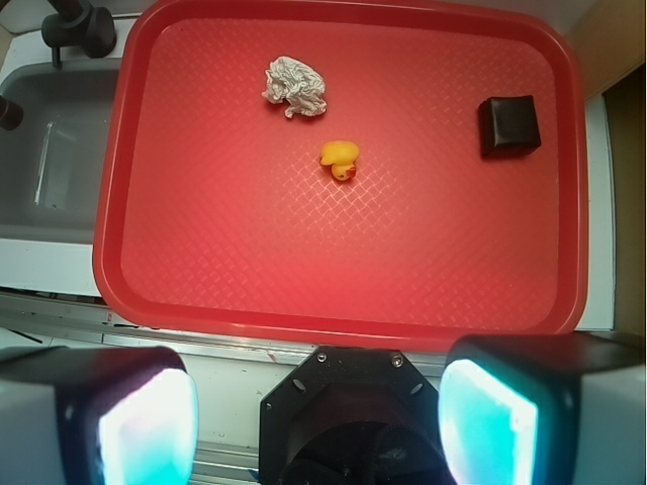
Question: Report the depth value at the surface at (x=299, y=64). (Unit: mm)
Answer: 295 mm

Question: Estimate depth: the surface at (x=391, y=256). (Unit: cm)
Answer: 29.7 cm

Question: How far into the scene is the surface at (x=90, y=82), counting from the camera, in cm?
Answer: 35.8 cm

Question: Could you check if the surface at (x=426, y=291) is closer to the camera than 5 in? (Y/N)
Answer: N

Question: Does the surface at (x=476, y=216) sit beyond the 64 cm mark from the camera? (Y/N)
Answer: N

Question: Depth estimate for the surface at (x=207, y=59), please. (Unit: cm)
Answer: 31.3 cm

